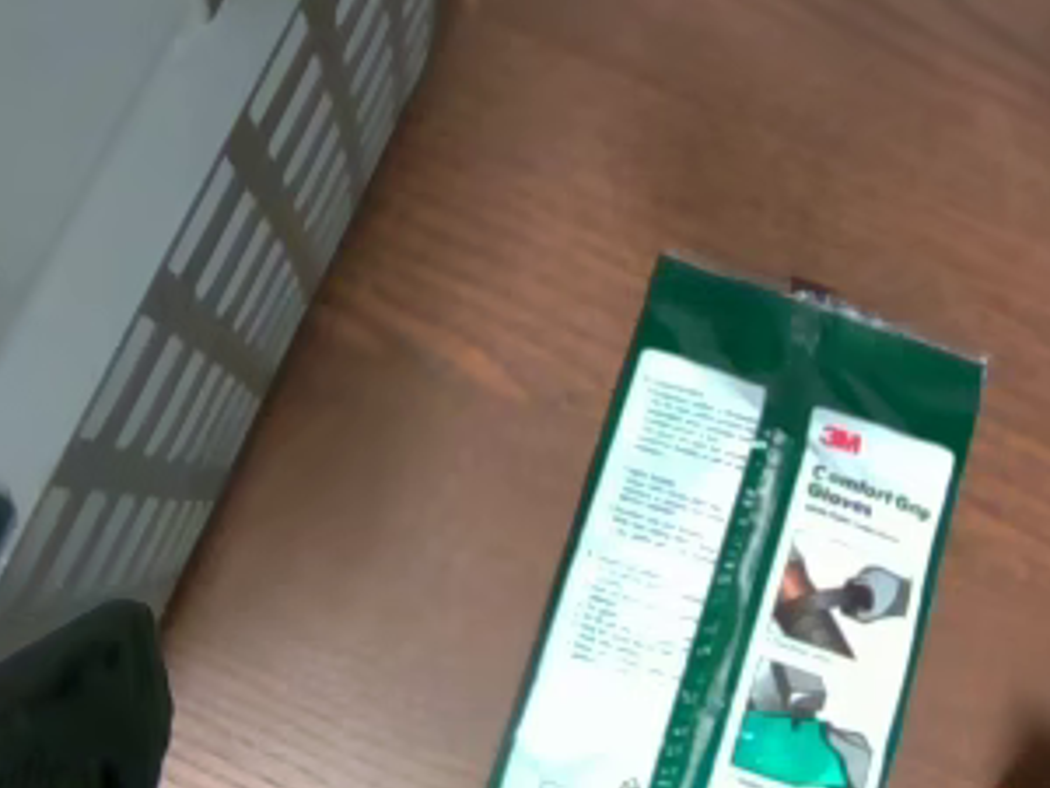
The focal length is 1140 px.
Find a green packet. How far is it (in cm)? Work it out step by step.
Location: (698, 754)
Endpoints: (564, 569), (912, 674)
Size in pixels = sqrt((912 - 564)^2 + (674 - 569)^2) = 363 px
Real size: about 13.5 cm
Depth = focal length * real size / size in pixels = 1140 * 13.5 / 363 = 42.4 cm
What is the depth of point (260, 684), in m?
0.407
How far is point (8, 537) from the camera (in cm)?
16.2
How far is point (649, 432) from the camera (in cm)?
43.7
